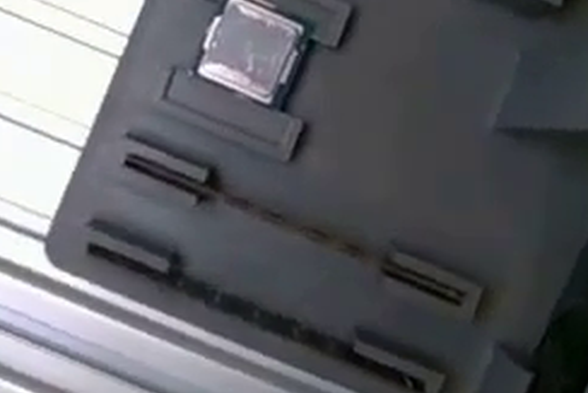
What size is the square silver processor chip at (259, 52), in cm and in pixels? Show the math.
Real size ≈ 3.5 cm
Edge pixels: (208, 27), (292, 69)
Apparent size = √((292 − 208)² + (69 − 27)²) = 94 px
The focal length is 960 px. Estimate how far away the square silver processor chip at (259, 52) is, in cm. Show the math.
Distance = focal length × real size ÷ apparent size = 960 × 3.5 ÷ 94 = 35.7 cm
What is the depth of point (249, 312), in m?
0.369
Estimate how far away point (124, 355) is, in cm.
37.8
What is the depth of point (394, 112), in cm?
37.0
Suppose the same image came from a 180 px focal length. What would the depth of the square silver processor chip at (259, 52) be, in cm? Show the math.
Distance = focal length × real size ÷ apparent size = 180 × 3.5 ÷ 94 = 6.7 cm
